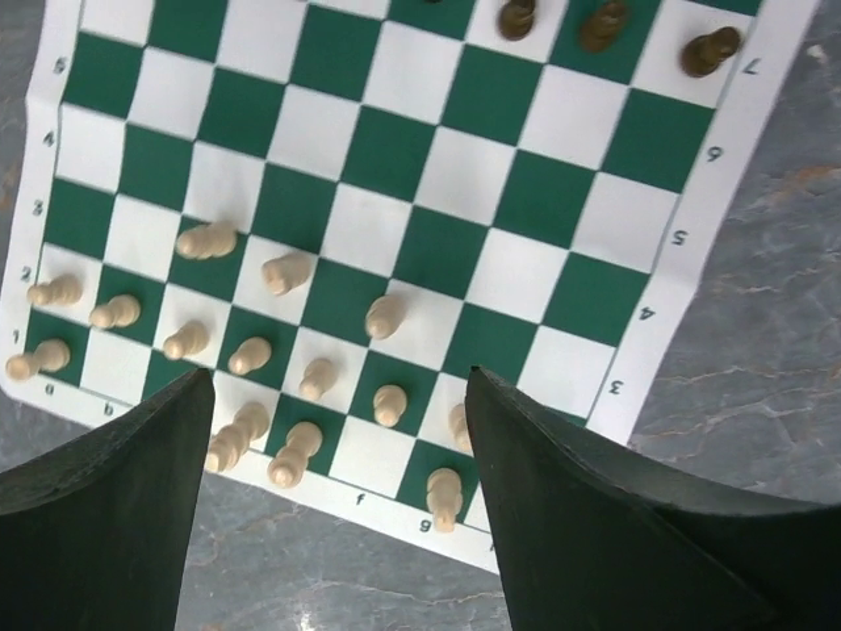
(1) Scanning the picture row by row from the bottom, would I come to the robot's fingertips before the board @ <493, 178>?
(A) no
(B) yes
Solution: B
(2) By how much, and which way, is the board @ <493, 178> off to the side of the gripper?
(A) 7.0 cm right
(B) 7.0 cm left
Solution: A
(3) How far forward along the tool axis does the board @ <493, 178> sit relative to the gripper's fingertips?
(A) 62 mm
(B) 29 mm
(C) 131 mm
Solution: C
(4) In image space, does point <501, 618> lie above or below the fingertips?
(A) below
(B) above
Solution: A
